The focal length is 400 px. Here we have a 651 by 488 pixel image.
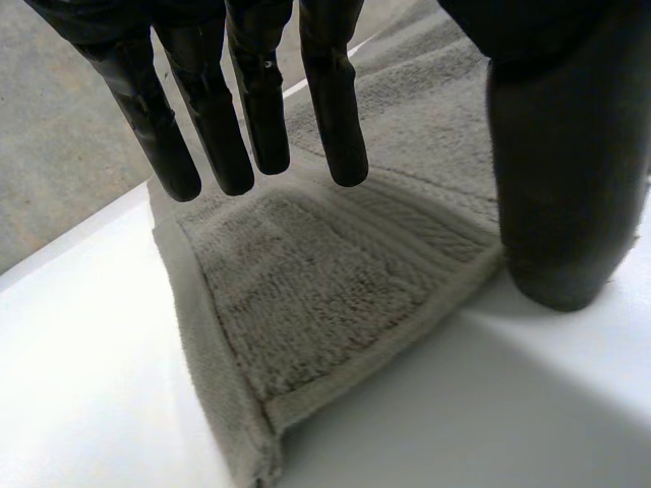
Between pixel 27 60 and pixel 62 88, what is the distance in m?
0.042

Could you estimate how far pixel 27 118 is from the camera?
48.4cm

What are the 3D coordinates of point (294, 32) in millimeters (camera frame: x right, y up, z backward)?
(-48, 322, -592)

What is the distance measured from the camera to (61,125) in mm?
501

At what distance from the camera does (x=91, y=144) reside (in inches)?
20.49

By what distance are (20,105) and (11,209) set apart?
0.130 meters

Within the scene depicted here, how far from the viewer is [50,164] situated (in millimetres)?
507

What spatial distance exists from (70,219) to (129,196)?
8.8cm

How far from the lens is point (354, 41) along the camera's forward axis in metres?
0.632

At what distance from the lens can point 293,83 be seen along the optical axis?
2.013 feet

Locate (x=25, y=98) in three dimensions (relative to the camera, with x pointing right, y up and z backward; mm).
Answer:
(-363, 181, -478)

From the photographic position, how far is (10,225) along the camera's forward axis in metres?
0.506

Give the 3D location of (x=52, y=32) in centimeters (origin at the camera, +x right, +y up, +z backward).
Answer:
(-32.7, 25.7, -47.2)

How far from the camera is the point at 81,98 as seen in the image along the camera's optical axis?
19.77 inches

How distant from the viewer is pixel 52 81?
1.591ft
